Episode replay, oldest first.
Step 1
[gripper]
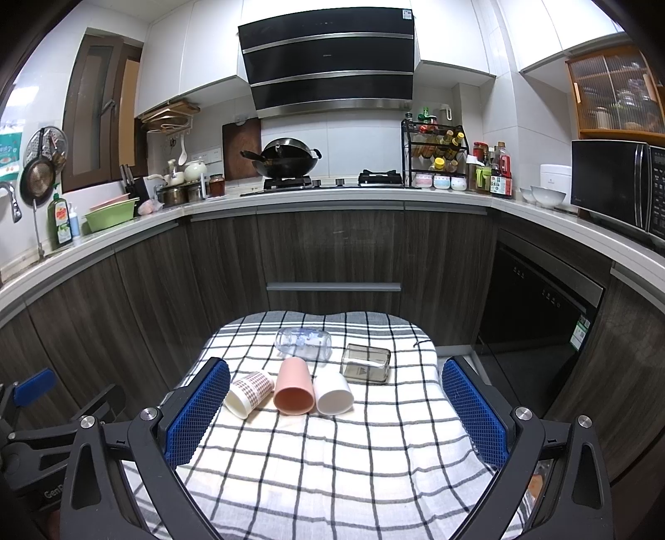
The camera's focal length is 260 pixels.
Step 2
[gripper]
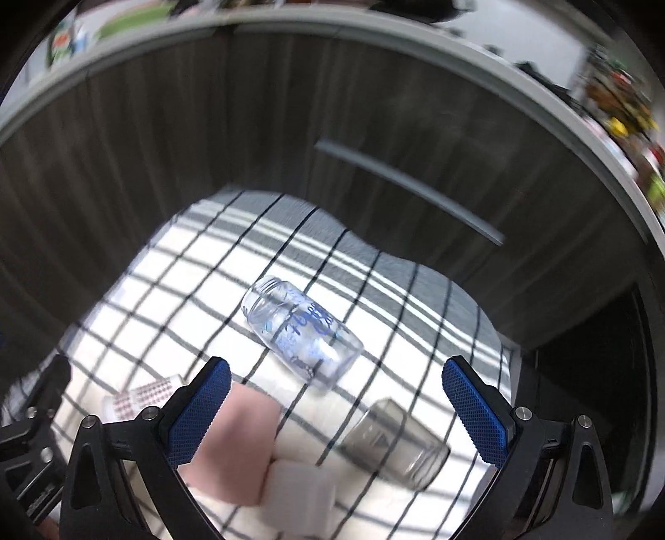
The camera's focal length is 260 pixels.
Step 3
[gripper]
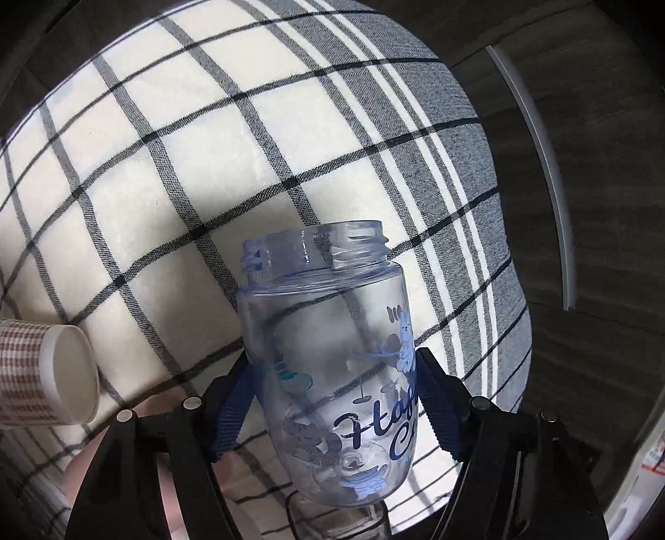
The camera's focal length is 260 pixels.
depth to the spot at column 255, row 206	11.7 cm
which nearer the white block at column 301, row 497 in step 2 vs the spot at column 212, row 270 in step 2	the white block at column 301, row 497 in step 2
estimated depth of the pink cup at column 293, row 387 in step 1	40.6 cm
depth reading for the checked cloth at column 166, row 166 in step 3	9.8 cm
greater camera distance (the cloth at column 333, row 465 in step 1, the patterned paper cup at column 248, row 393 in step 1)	the patterned paper cup
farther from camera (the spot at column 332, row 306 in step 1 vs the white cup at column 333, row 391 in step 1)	the spot at column 332, row 306 in step 1
